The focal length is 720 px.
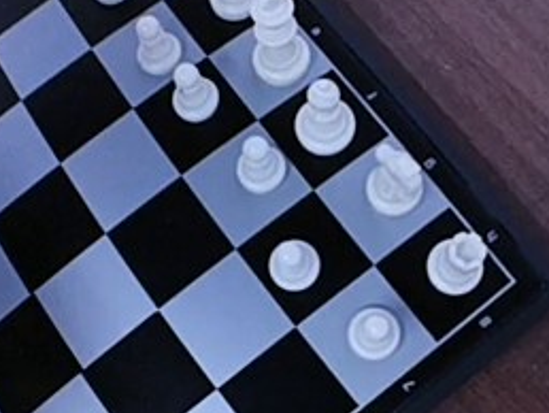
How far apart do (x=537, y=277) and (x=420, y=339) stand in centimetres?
4.3

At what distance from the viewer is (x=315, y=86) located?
0.23 metres

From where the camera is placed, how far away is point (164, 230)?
23.6 cm

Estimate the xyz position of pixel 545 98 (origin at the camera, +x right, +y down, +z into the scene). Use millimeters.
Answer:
(100, -42, 256)

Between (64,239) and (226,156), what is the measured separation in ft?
0.20

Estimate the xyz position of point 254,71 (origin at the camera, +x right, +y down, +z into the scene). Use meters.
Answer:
(-0.008, -0.047, 0.250)

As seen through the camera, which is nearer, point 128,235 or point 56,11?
point 128,235

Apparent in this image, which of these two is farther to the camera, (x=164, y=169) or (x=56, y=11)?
(x=56, y=11)

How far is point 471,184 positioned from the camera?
9.09 inches

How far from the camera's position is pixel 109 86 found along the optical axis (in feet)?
0.83

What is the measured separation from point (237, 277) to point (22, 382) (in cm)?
8.0

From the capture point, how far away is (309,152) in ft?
0.78

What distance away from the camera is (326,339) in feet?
0.73

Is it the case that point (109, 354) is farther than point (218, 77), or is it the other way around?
point (218, 77)

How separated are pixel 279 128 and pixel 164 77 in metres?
0.05

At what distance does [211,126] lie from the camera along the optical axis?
245 mm

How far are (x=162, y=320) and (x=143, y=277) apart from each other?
0.01m

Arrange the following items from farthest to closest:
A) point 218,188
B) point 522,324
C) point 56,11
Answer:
point 56,11 → point 218,188 → point 522,324

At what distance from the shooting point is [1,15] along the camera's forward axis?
268mm

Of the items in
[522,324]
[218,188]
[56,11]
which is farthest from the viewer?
[56,11]

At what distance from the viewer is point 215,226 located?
235 millimetres

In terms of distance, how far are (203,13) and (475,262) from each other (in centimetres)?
13.3

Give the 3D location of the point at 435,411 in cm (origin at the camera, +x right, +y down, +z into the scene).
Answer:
(5.2, 6.8, 22.7)
